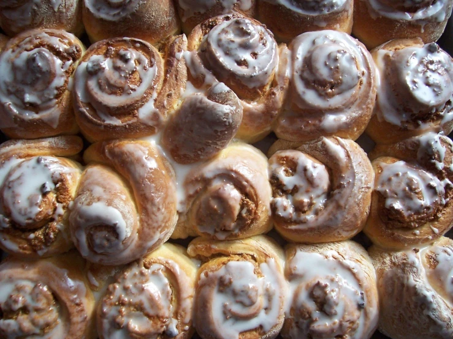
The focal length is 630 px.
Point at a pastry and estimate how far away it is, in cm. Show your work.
Location: (123, 202)
Endpoints: (105, 264), (140, 141)
Size in the image = sqrt((140 - 105)^2 + (264 - 141)^2) = 128 px
Physical size ≈ 8.7 cm
Distance = focal length * physical size / size in the image = 630 * 8.7 / 128 = 42.8 cm
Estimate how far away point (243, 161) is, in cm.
45.0
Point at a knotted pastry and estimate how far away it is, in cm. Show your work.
Location: (241, 68)
Endpoints: (209, 19), (274, 118)
Size in the image = sqrt((274 - 209)^2 + (118 - 19)^2) = 118 px
Physical size ≈ 8.5 cm
Distance = focal length * physical size / size in the image = 630 * 8.5 / 118 = 45.4 cm
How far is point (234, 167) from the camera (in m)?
0.443
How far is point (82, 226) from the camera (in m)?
0.419
